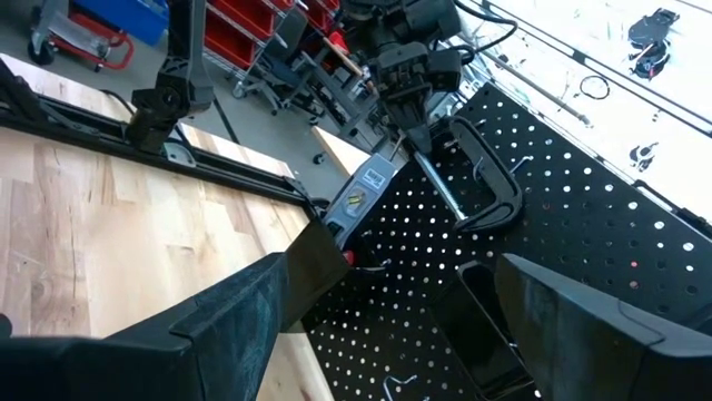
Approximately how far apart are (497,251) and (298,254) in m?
0.226

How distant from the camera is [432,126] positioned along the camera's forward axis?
0.459 m

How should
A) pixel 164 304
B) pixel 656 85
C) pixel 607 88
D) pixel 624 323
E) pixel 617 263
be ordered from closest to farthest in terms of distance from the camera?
pixel 624 323
pixel 617 263
pixel 164 304
pixel 656 85
pixel 607 88

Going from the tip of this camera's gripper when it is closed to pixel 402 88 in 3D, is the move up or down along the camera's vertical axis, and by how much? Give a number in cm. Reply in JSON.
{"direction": "up", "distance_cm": 14.9}

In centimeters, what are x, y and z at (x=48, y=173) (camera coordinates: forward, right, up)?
(44.0, -38.1, 3.7)

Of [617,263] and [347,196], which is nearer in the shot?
[617,263]

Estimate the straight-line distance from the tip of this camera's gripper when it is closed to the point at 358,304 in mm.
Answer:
381

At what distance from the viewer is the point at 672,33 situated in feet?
9.015

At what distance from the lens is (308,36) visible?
3631 mm

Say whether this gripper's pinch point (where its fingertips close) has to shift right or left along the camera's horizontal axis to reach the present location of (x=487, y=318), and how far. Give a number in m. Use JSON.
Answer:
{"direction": "right", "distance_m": 0.093}

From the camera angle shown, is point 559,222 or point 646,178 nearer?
point 559,222

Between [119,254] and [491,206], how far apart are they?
17.08 inches

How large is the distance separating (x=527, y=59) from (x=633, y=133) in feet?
3.919

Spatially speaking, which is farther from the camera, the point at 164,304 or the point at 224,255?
the point at 224,255

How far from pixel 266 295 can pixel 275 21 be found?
371.0 centimetres

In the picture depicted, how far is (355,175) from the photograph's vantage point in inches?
16.59

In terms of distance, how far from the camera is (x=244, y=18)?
3112mm

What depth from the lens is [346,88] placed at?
3.922 meters

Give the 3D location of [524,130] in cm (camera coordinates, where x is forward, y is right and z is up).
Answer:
(40.4, 18.6, 8.1)

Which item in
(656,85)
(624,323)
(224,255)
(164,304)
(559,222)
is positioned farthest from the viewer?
(656,85)

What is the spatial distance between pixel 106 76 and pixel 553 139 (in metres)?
2.566

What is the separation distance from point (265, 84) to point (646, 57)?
3325 mm

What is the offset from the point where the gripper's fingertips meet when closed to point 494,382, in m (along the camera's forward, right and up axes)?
(0.173, 0.097, -0.123)

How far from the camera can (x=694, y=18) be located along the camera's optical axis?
2.679 meters

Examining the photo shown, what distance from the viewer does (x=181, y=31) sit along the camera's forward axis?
502 mm

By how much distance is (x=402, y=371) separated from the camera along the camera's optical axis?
0.415m

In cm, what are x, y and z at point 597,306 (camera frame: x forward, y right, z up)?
(7.1, 4.7, -2.1)
